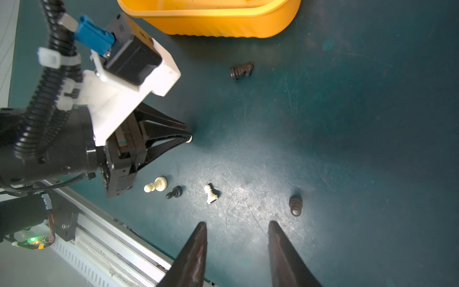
Operator: On which side, left or right, of the fingers is the white pawn near (160, 184)?
Robot: left
Operator: how much further does the gripper need to advance to be level with the black pawn near (295, 202)
Give it in mm. A rough figure will do.
Robot: 81
Operator: Distance from the jaw tips to the white pawn near (160, 184) along the approach axis, in mm? A rough figure will do.
Robot: 141
Operator: Should the end effector go left or right so it's aligned with the yellow storage box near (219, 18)?
Robot: left
Operator: How far in front of the tool tip does the yellow storage box sit along the gripper's axis, ignoring sideways offset, in mm? A rough figure will do.
Robot: 148
Operator: What up/down adjustment of the end effector, in its own frame, centers it on the yellow storage box, in mm? A rough figure will do.
Robot: up by 121
